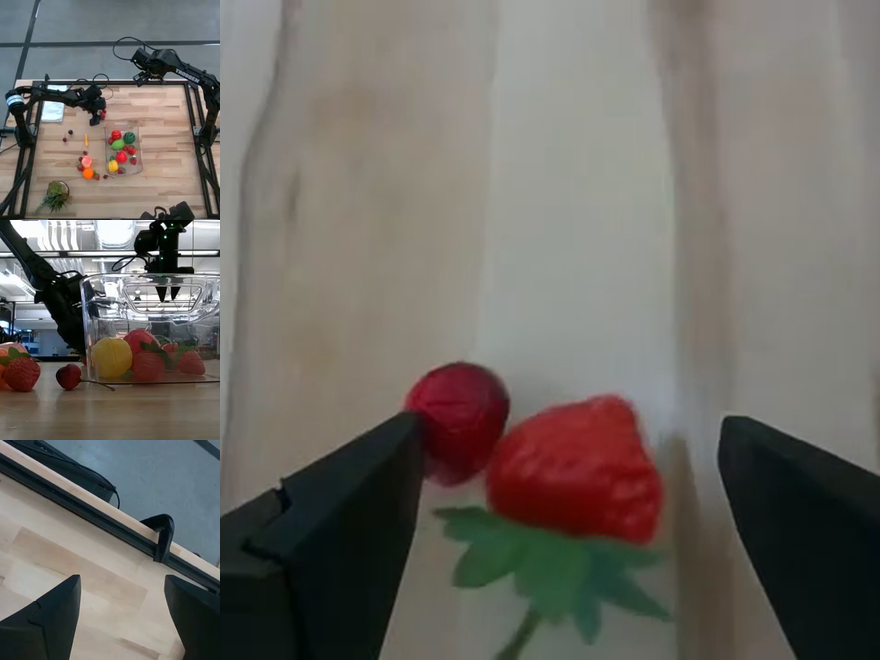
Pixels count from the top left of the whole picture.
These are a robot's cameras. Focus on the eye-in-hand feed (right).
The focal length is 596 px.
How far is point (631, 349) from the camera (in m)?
0.13
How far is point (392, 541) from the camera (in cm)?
8.8
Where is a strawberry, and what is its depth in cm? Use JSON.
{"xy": [574, 467], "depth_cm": 9.8}
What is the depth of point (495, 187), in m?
0.14
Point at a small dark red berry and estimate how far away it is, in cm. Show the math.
Pixel: (456, 418)
Endpoints: (444, 367), (480, 471)
Size in the image = √((480 - 444)² + (471 - 367)²) = 110 px
Physical size ≈ 2.0 cm
Depth = focal length × physical size / size in the image = 596 × 2.0 / 110 = 10.8 cm
